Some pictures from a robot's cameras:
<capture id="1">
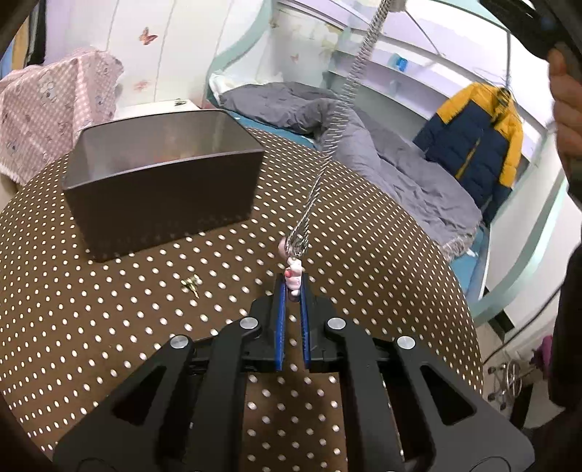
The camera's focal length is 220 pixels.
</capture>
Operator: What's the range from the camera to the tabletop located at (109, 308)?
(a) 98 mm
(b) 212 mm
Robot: a
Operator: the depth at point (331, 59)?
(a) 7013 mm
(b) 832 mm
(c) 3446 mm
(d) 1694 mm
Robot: d
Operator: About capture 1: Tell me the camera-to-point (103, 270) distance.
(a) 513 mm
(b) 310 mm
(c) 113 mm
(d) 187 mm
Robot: c
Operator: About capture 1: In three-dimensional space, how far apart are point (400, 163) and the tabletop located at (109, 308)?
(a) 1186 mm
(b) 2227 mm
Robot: a
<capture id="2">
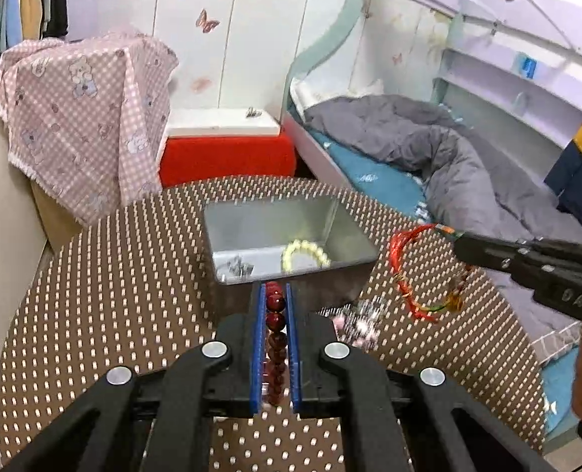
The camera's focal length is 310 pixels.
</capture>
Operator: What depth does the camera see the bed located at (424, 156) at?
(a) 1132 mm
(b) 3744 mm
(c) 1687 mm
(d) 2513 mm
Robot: a
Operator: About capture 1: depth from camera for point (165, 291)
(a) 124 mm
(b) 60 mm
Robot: a
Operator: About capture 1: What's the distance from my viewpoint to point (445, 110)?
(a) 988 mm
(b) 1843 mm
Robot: a
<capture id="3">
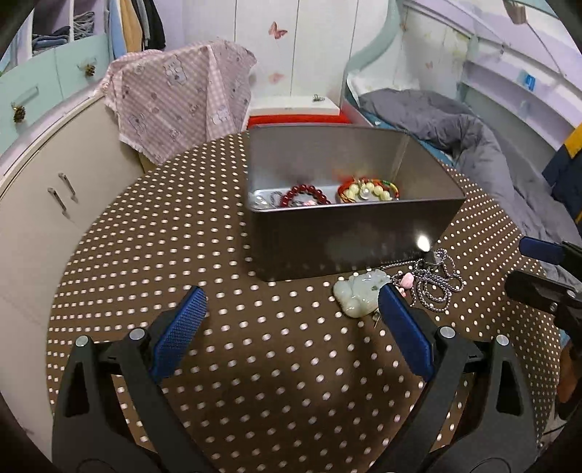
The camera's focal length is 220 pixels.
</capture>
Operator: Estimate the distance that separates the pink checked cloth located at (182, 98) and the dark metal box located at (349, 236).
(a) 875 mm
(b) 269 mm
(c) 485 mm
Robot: a
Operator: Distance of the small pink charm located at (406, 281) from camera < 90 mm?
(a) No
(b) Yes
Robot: a
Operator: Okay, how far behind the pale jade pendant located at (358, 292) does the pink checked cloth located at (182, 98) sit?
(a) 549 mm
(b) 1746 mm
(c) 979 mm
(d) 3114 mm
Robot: a
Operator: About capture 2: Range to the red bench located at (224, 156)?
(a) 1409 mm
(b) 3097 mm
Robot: a
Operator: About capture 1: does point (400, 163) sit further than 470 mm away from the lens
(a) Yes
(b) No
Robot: a
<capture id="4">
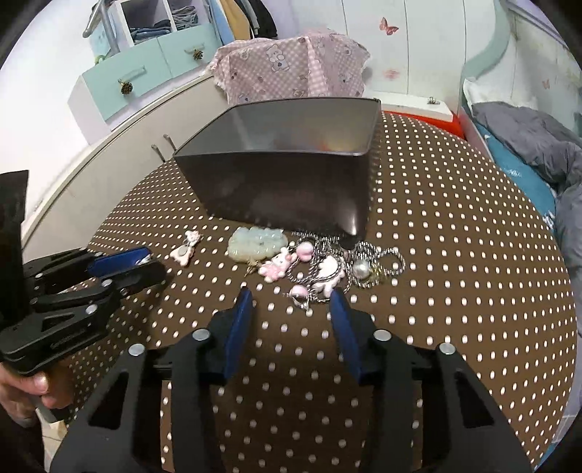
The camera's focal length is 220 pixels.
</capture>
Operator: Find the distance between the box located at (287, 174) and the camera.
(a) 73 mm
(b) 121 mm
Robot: b
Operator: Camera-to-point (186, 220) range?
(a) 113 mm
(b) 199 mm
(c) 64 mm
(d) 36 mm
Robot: b
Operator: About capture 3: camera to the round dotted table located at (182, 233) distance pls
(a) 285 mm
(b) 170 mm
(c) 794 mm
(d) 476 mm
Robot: b
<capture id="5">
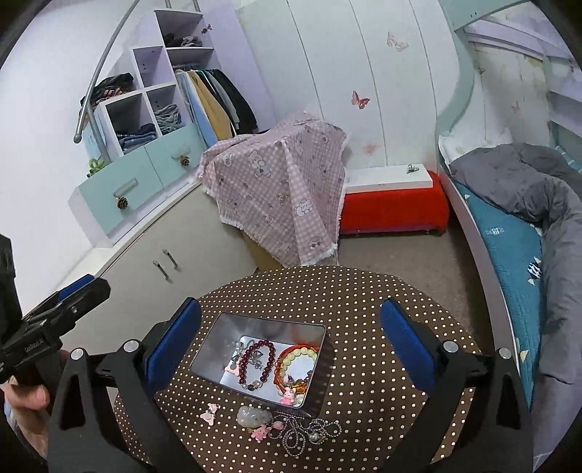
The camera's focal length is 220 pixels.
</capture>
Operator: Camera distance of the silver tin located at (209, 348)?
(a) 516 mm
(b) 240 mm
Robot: b
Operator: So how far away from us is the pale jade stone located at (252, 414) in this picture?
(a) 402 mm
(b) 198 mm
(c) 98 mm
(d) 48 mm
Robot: b
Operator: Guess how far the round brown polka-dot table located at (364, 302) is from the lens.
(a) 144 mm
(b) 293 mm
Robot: b
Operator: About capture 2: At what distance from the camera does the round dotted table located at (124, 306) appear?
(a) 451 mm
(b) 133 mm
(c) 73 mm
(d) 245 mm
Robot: d
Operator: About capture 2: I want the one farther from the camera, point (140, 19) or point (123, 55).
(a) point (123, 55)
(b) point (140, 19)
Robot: b
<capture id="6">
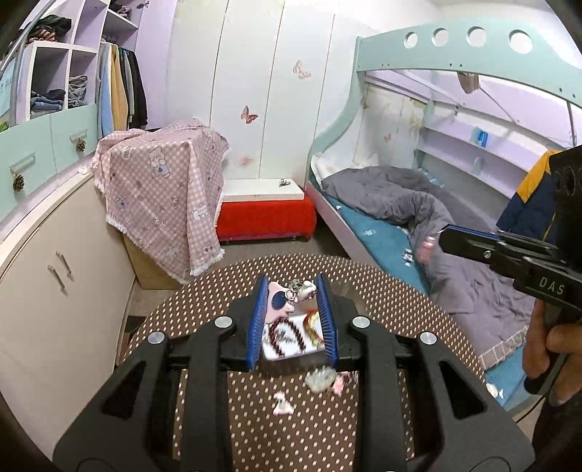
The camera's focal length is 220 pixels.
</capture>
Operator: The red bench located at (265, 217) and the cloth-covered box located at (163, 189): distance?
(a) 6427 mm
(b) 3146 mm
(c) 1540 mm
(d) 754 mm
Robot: d
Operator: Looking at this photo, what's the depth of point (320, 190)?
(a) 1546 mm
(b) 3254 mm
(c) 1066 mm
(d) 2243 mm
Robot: a
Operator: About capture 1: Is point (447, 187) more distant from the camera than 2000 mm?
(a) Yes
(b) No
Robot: b
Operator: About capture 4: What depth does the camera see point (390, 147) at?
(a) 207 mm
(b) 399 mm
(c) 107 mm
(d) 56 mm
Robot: a
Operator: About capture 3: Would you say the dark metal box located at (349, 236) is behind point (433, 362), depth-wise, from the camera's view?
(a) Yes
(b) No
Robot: a
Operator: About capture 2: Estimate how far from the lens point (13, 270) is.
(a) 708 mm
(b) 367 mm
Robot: a
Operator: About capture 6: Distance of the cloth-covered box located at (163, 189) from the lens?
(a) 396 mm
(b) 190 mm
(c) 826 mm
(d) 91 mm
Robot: c
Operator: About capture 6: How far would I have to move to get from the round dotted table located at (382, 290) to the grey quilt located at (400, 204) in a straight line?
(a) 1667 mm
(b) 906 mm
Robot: b
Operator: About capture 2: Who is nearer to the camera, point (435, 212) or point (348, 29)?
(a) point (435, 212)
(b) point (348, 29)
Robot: a
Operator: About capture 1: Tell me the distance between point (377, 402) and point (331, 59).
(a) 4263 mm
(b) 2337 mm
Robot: b
